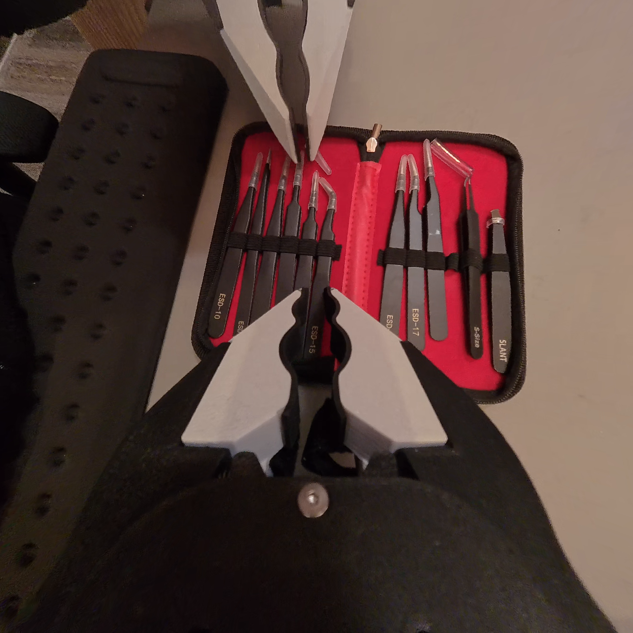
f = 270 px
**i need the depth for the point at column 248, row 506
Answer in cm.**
around 4.8 cm

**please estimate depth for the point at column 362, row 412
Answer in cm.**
around 7.0 cm

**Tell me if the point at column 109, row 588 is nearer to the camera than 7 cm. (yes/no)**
yes

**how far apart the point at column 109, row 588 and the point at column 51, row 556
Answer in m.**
around 0.150 m

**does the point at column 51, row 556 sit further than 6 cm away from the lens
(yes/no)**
yes

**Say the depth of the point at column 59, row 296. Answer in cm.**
around 15.1 cm

